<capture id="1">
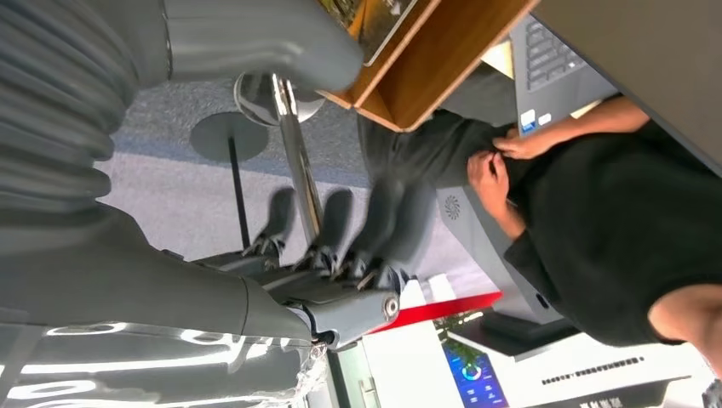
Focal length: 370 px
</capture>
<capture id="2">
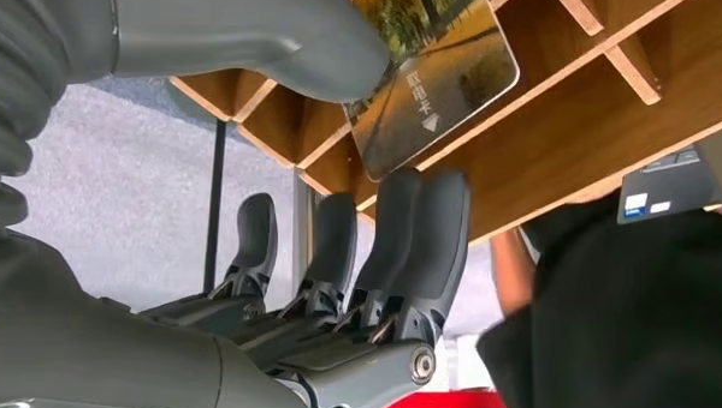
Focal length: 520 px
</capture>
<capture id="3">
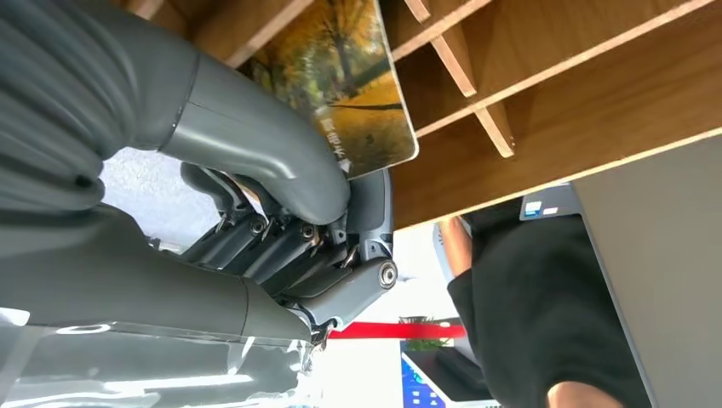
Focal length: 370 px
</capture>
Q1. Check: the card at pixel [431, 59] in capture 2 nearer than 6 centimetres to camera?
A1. No

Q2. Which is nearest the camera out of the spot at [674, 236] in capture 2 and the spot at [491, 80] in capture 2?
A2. The spot at [491, 80] in capture 2

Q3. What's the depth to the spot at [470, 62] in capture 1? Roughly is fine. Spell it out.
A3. Eighteen centimetres

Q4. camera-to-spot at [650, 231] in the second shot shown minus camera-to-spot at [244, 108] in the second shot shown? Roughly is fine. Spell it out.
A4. Thirty-seven centimetres

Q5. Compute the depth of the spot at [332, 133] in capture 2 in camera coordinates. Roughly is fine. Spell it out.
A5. Sixteen centimetres

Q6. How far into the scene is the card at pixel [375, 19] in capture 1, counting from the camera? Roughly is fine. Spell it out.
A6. Sixteen centimetres

